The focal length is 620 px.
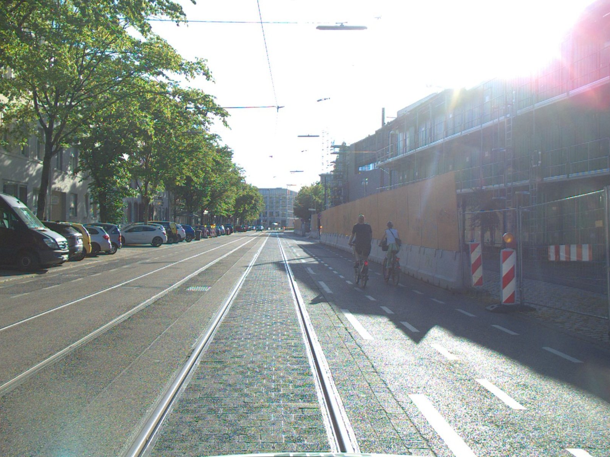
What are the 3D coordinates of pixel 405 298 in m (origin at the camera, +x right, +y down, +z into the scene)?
(2.23, 1.48, 13.75)

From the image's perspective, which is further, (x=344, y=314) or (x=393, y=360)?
(x=344, y=314)

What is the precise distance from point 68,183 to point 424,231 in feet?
101

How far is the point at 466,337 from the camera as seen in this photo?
8.92 meters

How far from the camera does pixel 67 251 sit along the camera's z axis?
21938 millimetres

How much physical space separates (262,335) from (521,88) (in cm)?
2363

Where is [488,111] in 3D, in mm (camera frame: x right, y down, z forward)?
(9402, -5738, 31702)

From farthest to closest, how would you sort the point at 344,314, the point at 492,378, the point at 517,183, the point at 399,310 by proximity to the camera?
the point at 517,183, the point at 399,310, the point at 344,314, the point at 492,378

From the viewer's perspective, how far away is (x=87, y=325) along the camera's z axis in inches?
359

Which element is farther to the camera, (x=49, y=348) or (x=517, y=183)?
(x=517, y=183)

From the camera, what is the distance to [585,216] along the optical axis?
23.6 m

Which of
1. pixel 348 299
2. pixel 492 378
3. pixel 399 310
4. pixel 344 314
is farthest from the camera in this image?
pixel 348 299

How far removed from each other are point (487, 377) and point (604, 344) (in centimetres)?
328

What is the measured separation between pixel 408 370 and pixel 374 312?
14.7ft

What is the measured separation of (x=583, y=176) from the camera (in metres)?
21.8

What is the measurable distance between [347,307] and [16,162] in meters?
28.3

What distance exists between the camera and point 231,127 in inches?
1050

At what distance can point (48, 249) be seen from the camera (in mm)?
20744

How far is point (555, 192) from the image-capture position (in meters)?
25.7

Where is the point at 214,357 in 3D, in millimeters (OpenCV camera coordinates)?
(-1040, 1419, 7070)

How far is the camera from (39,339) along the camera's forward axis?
26.7 feet

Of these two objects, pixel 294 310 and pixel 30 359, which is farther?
pixel 294 310

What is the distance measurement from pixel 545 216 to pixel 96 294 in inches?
776
